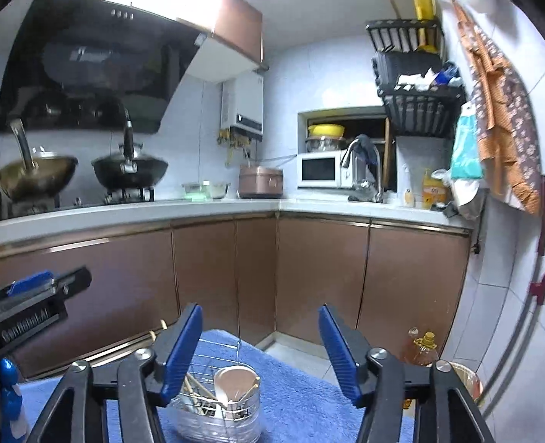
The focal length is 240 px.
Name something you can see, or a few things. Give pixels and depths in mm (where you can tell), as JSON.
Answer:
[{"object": "blue mat", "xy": [303, 414], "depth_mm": 299}, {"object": "wire utensil holder", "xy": [223, 417]}]

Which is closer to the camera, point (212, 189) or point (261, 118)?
point (212, 189)

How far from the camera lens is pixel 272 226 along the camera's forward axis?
1.119 meters

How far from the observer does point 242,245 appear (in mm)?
942

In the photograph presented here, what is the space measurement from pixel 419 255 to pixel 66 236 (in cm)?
114.0

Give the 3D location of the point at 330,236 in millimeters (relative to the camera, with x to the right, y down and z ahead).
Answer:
(254, 63, 1013)

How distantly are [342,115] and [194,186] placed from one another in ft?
3.866

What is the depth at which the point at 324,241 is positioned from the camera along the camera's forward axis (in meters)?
1.032

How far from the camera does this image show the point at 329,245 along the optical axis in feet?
3.340

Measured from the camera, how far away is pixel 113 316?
1.591 feet

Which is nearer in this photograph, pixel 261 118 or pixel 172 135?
pixel 172 135

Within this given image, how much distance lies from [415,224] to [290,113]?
50.03 inches

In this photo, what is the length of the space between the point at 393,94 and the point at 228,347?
1.069 metres

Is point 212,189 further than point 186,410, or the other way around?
point 212,189

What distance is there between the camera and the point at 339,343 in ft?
0.284

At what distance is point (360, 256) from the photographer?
94.0 centimetres

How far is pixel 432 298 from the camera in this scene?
0.764m

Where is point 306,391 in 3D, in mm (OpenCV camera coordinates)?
(70, 316, 355)
